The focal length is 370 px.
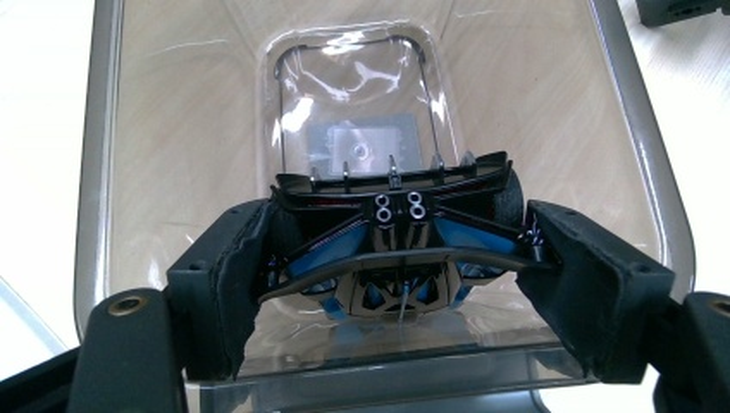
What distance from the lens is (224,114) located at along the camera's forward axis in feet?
0.83

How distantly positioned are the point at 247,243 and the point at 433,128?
195 millimetres

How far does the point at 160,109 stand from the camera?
254 mm

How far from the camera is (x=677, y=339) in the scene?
0.198 ft

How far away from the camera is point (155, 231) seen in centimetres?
23.2

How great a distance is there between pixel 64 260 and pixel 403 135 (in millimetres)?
227

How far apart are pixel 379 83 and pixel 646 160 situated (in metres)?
0.18

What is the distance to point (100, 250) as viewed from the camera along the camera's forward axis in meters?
0.23

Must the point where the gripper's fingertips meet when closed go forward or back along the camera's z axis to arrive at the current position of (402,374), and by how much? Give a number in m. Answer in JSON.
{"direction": "back", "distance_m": 0.033}

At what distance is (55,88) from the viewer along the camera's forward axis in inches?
10.24

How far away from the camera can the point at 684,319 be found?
0.196 feet

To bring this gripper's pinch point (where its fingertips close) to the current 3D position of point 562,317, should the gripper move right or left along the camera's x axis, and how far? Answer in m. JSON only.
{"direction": "right", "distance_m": 0.032}

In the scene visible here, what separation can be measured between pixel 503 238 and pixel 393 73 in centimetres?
20.4

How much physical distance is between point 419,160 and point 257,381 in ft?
0.62

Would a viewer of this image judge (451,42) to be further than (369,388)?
Yes

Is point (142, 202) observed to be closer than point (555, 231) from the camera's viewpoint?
No

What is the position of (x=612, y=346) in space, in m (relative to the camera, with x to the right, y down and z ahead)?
(0.045, 0.026, 0.067)

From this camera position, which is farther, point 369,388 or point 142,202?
point 142,202

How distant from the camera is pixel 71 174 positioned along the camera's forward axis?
0.796 feet

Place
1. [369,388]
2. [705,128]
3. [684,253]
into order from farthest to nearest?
[705,128] > [684,253] > [369,388]

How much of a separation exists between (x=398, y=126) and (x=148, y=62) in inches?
7.26

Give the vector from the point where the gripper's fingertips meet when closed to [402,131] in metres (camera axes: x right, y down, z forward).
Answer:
(0.015, -0.056, 0.136)

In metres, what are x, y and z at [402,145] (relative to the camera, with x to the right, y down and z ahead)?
(0.026, -0.040, 0.246)

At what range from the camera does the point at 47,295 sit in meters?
0.22

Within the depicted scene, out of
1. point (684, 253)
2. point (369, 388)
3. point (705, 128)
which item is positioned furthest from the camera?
point (705, 128)

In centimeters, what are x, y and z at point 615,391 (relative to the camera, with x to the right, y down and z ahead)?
(14.1, 10.4, 20.6)

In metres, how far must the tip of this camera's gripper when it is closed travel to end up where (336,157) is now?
0.14
